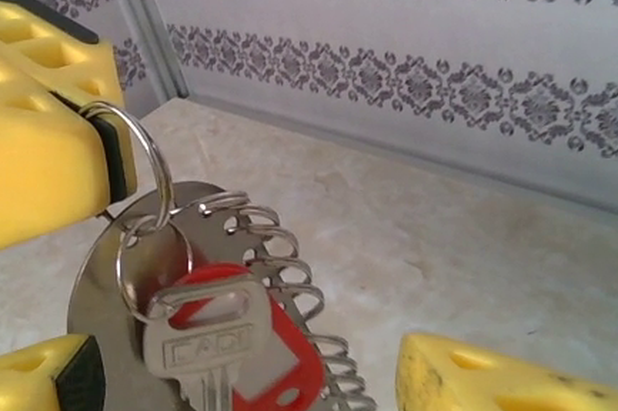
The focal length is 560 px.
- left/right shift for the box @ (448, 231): not in frame
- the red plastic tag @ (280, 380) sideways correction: right: 0.7 centimeters
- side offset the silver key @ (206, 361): left: 0.8 centimeters
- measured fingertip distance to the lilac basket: lilac basket not found
